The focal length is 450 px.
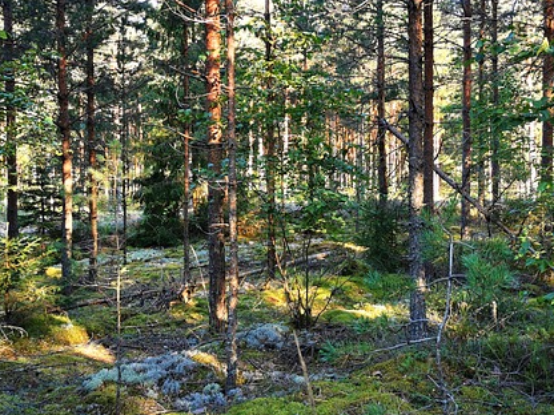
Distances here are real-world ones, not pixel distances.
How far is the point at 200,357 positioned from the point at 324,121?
15.7 ft

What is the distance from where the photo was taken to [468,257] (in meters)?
4.23

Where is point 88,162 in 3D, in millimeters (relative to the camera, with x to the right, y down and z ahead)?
(-6125, -1486, 14917)

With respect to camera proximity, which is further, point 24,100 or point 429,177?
point 429,177

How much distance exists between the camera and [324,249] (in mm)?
16839

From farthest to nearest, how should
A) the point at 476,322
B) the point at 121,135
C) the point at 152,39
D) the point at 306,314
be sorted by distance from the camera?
1. the point at 121,135
2. the point at 152,39
3. the point at 306,314
4. the point at 476,322

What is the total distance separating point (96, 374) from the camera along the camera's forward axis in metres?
7.02

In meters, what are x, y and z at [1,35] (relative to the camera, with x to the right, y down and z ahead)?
(-2.89, -1.82, 4.76)

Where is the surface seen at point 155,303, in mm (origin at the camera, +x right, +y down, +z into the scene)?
(-3138, 2474, 12018)

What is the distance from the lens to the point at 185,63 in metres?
12.8

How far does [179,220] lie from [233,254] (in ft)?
52.0

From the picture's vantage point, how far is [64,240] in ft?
38.2

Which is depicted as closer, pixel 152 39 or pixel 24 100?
pixel 24 100

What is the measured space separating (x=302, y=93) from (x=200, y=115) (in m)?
1.80

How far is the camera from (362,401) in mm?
5076

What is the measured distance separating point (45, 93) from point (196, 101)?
12.1 ft

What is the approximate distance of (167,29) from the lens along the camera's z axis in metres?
12.7

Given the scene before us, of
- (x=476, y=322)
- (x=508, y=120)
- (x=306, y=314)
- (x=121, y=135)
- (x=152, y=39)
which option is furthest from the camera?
(x=121, y=135)

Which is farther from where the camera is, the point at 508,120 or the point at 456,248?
the point at 456,248

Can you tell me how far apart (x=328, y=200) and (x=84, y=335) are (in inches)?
237

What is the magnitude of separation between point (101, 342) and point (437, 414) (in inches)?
275

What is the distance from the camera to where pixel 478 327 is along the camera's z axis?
584cm

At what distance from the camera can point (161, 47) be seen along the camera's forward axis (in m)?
13.3
